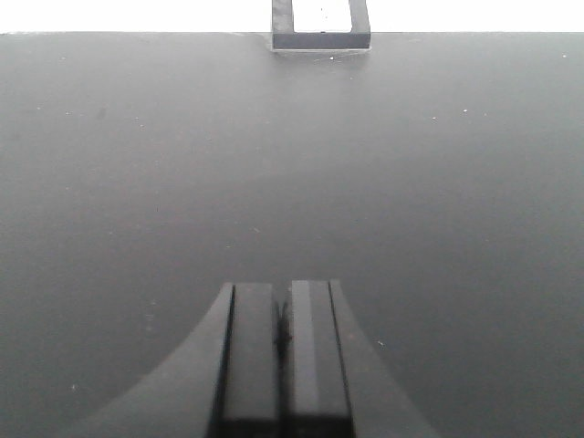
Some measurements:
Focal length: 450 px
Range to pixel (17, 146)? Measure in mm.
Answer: 437
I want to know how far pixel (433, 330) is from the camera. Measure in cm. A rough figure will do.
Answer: 27
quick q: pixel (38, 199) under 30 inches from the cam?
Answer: Yes.
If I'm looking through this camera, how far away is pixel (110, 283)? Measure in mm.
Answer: 297
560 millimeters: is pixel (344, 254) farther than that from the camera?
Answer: No.
